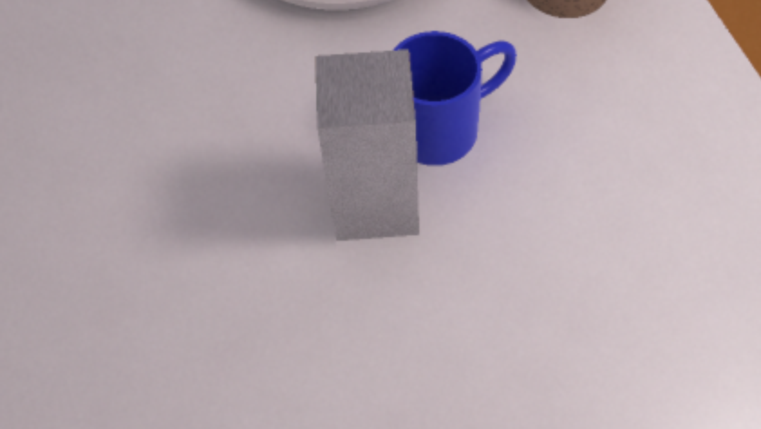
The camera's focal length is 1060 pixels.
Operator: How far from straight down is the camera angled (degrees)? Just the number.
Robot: 32
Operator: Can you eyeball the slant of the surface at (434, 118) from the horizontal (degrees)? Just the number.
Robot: 89
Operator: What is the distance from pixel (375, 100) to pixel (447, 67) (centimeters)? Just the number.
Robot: 16
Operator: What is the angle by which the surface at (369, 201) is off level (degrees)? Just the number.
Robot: 90
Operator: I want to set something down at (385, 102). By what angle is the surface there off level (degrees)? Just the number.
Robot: 0
